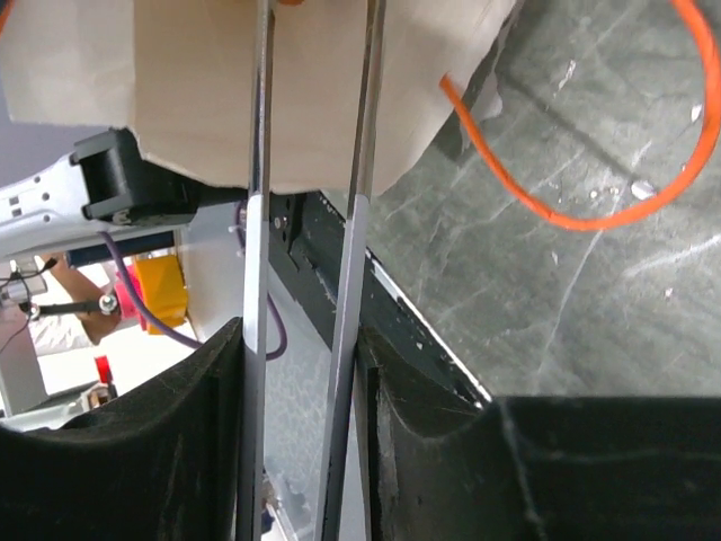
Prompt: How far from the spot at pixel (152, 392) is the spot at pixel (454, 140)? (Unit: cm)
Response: 20.5 centimetres.

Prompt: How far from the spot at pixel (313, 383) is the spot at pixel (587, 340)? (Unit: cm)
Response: 30.8 centimetres.

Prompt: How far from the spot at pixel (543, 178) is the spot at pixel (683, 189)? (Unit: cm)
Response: 5.6 centimetres.

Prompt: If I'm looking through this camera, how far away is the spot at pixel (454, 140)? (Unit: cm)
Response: 25.1 centimetres.

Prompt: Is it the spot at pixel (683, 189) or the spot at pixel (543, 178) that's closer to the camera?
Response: The spot at pixel (683, 189).

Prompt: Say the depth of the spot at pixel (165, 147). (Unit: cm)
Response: 21.8 centimetres.

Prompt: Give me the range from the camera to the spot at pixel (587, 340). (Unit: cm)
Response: 21.3 centimetres.

